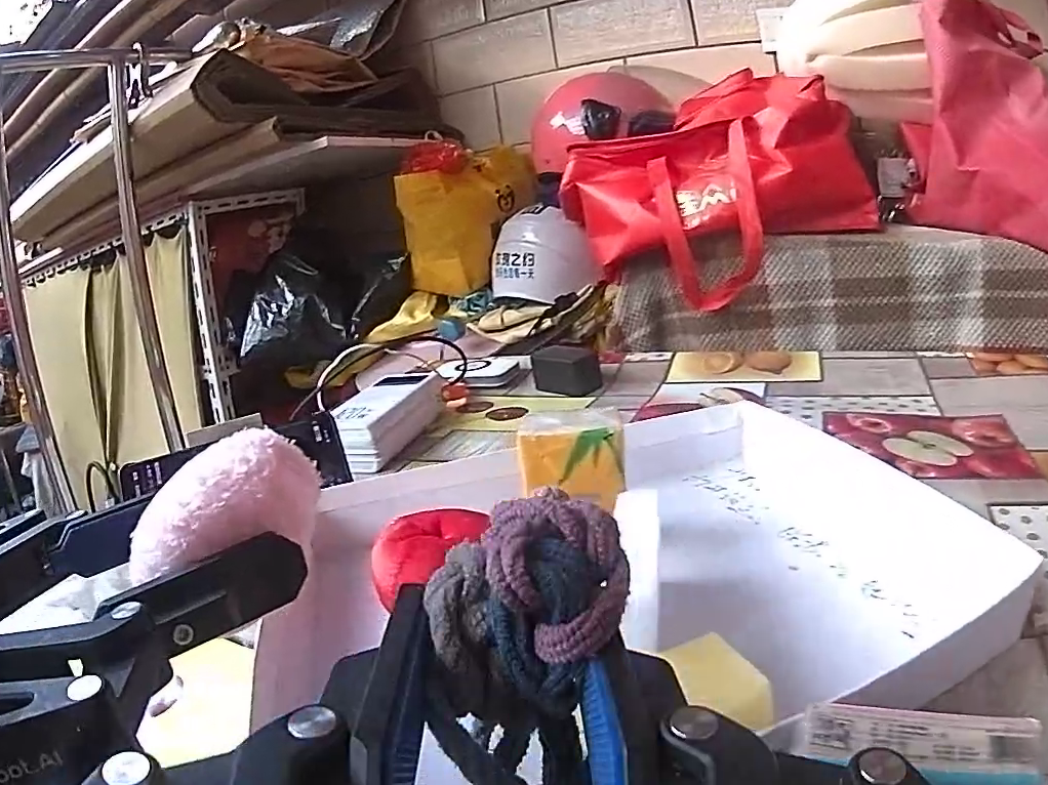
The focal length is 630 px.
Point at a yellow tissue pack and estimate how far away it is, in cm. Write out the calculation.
Position in the image: (574, 451)
Edge pixels: (519, 463), (623, 458)
Span in the image = sqrt((623 - 519)^2 + (463 - 458)^2) = 104 px
True span: about 5.1 cm
Distance = focal length * true span / span in the image = 630 * 5.1 / 104 = 30.9 cm
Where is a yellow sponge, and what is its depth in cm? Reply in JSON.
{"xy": [712, 673], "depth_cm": 19.2}
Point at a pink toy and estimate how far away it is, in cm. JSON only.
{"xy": [250, 483], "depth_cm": 15.1}
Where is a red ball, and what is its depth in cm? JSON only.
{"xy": [409, 548], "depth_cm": 26.9}
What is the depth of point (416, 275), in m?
1.07
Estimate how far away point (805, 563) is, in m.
0.29
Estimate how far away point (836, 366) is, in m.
0.55
